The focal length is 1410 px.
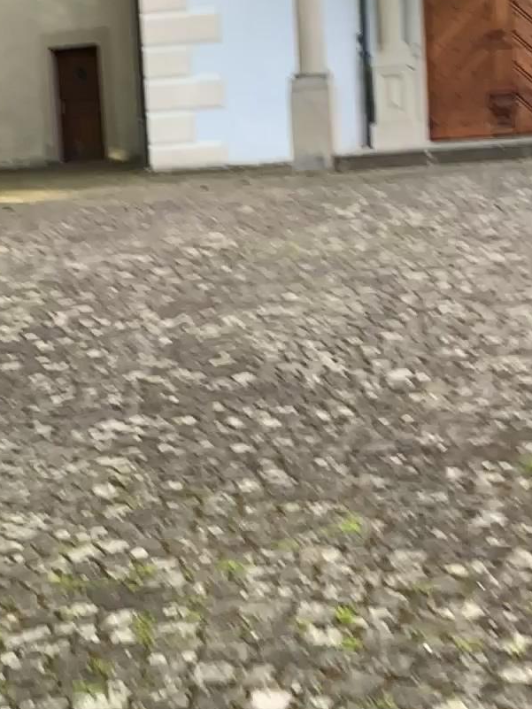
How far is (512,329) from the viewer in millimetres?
4954

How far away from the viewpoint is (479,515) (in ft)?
11.1

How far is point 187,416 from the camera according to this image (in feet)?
14.6

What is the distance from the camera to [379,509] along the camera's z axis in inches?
138

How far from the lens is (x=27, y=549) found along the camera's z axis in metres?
3.47

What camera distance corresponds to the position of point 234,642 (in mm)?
2831
